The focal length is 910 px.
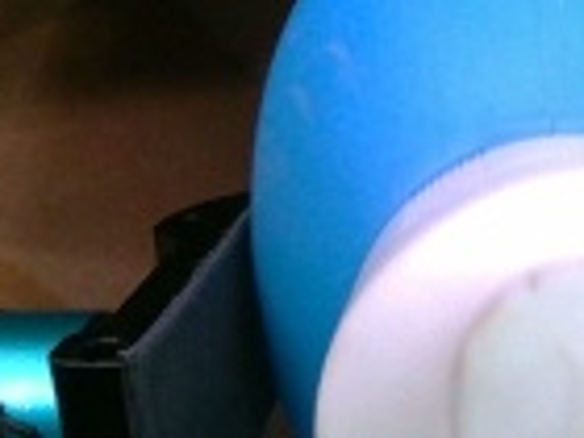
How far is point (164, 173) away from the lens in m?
0.16

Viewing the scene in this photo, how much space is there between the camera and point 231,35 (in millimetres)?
241

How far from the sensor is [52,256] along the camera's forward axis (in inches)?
4.44

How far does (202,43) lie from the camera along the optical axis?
232mm

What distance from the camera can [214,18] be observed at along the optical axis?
9.44 inches

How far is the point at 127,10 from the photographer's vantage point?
8.48 inches

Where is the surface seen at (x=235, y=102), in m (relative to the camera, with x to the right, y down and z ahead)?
(-0.012, -0.026, 0.213)

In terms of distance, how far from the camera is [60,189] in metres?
0.13

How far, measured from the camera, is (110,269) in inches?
4.35

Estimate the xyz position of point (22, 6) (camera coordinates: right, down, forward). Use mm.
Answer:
(-42, -35, 161)

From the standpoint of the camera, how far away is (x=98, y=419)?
0.07 m
